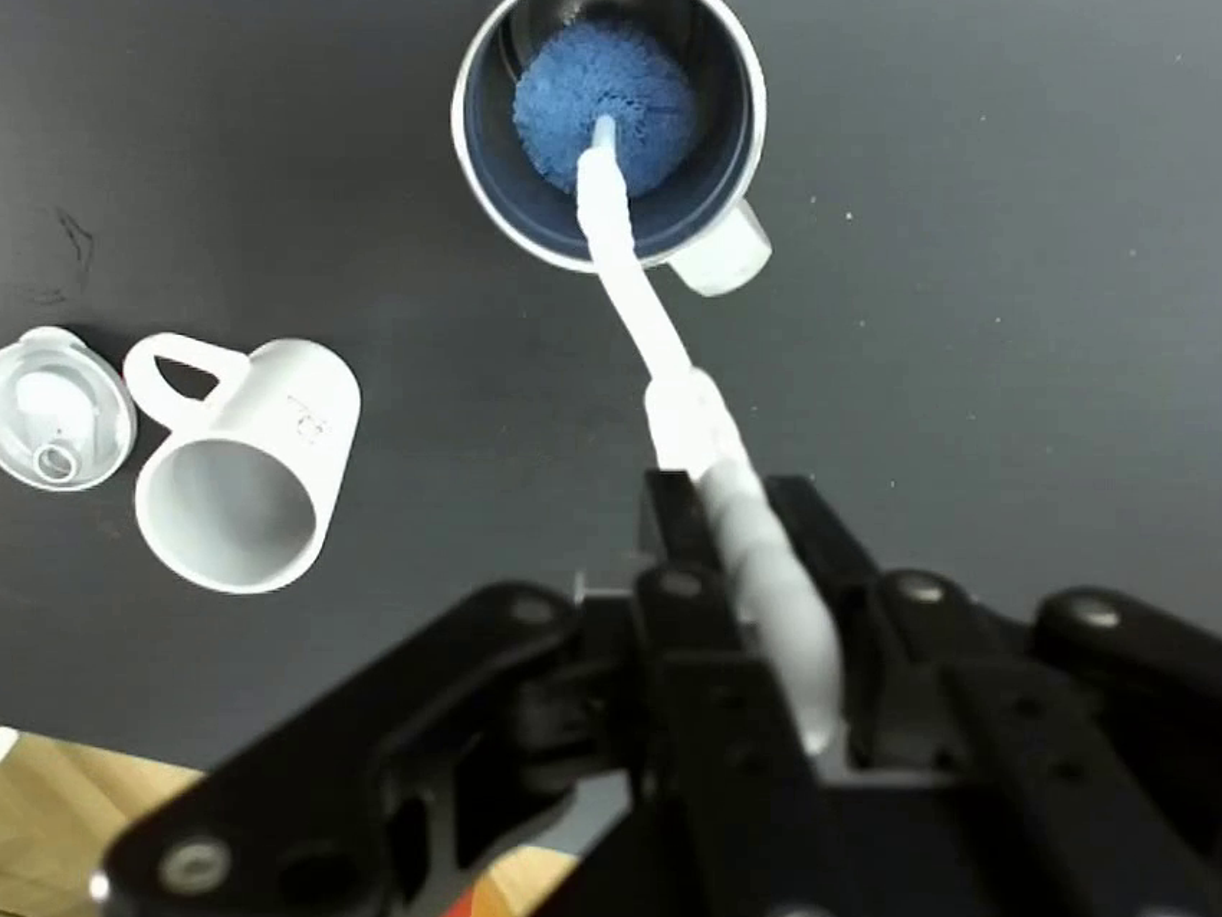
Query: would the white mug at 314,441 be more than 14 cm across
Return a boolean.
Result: False
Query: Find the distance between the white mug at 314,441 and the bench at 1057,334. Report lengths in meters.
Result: 0.38 m.
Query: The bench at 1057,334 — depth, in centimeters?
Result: 55 cm.
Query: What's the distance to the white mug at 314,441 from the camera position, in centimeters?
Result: 48 cm.
